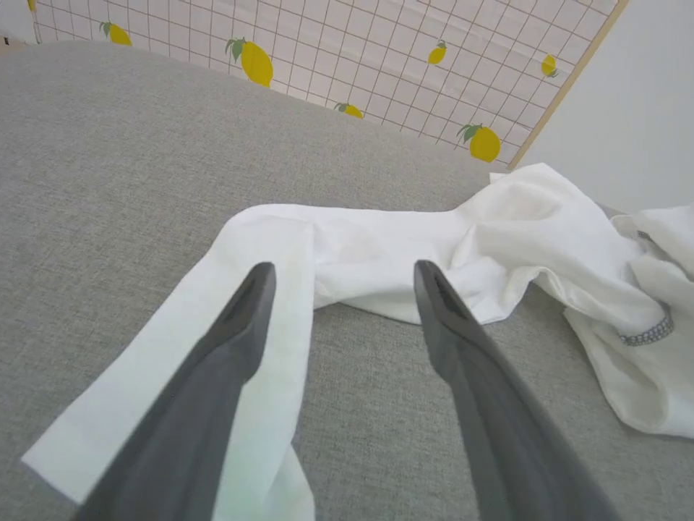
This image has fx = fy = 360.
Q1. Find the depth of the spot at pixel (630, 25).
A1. About 80.6 centimeters.

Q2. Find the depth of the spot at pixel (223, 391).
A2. About 7.2 centimeters.

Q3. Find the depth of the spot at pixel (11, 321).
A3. About 13.2 centimeters.

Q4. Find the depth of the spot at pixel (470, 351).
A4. About 7.6 centimeters.

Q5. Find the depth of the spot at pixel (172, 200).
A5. About 19.7 centimeters.

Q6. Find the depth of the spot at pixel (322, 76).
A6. About 81.1 centimeters.

